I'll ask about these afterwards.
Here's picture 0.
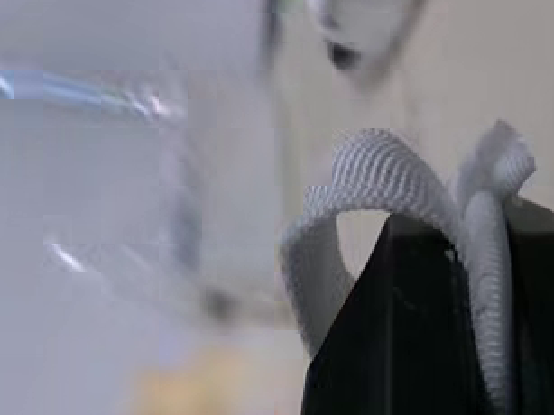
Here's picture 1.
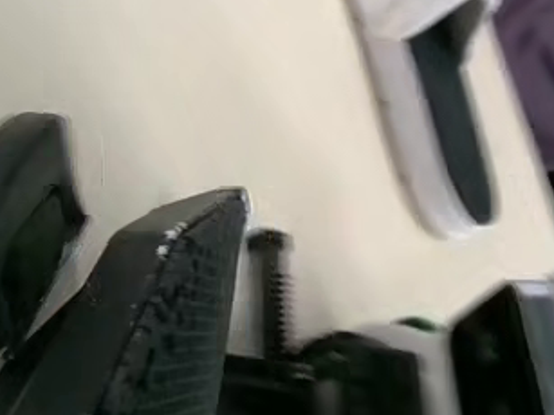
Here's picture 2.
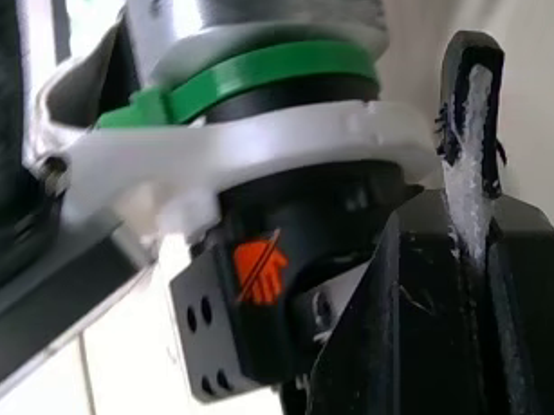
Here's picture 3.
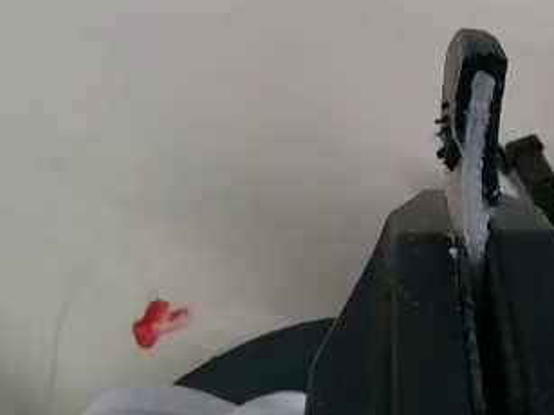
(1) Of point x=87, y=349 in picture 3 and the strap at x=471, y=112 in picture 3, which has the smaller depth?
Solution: the strap at x=471, y=112 in picture 3
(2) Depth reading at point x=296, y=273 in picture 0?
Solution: 9.1 centimeters
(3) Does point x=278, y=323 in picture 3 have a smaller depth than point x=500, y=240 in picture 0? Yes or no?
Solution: no
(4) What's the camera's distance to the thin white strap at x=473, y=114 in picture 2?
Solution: 8.1 centimeters
